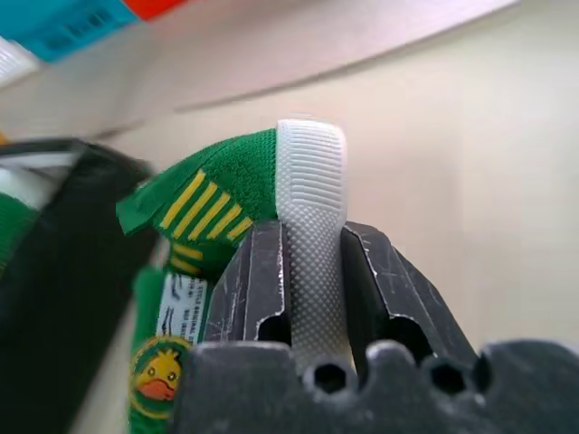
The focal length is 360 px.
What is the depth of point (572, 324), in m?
0.09
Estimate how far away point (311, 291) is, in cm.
8.5
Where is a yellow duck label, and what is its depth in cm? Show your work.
Location: (157, 363)
Opposite edges: (143, 413), (166, 336)
Size in pixels = √((166 - 143)² + (413 - 336)²) = 80 px
Physical size ≈ 2.5 cm
Depth = focal length × physical size / size in pixels = 360 × 2.5 / 80 = 11.2 cm
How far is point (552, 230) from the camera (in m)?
0.11
